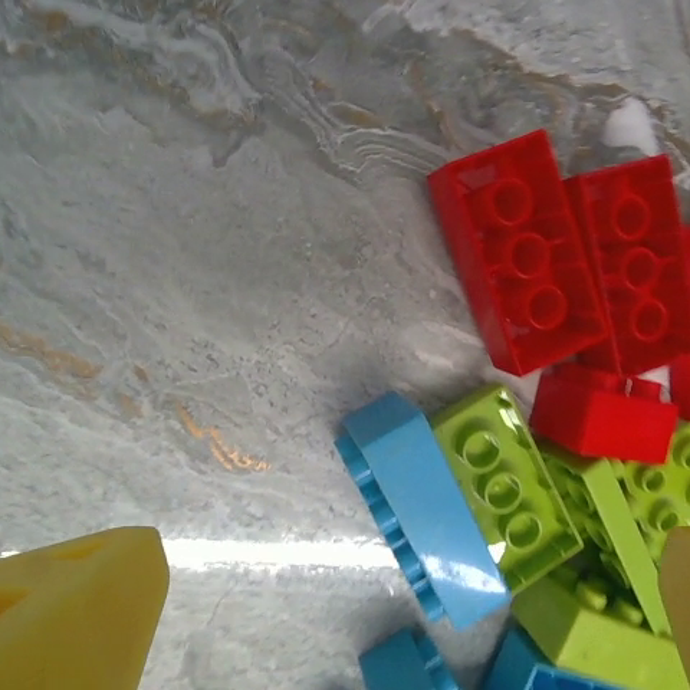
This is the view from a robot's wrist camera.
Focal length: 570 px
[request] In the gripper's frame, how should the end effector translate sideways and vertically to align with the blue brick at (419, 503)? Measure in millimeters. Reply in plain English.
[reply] It's 2 millimetres to the right and 31 millimetres down.
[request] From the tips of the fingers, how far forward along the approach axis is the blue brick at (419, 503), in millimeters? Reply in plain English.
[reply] 49 millimetres from the fingertips.
